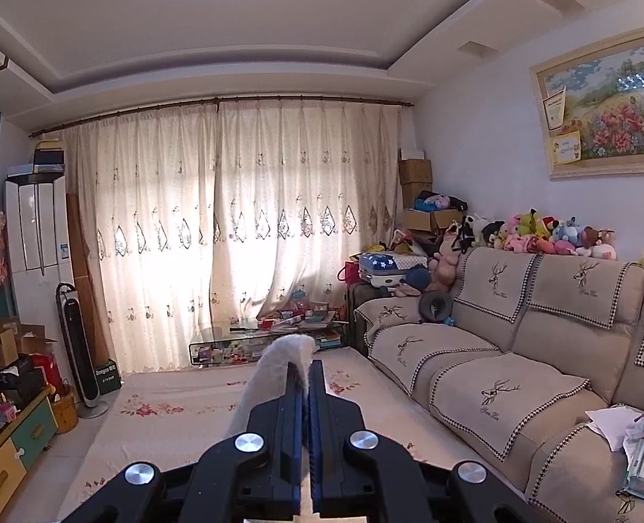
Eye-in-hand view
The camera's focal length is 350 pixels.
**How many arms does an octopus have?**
An octopus has eight arms.

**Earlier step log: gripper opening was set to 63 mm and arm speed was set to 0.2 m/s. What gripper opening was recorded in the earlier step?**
63 mm

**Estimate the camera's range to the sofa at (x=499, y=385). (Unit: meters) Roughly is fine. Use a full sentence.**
The picture puts the sofa at (x=499, y=385) at a depth of 1.3 m.

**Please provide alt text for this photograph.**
A robotic gripper holds a fluffy white item in a cluttered living room with seating, curtains and a row of plush toys.

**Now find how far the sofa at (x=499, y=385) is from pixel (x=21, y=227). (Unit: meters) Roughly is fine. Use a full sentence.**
As the crow flies, pixel (x=21, y=227) to the sofa at (x=499, y=385) is 3.0 m.

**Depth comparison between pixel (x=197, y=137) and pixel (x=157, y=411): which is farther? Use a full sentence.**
Between pixel (x=197, y=137) and pixel (x=157, y=411), the more distant from the lens is pixel (x=197, y=137).

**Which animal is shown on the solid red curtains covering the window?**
The curtains are not solid red but cream-coloured, and they bear a pattern of pointed, drop-like motifs rather than an animal.

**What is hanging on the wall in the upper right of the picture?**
It is a framed painting of a landscape with flowers.

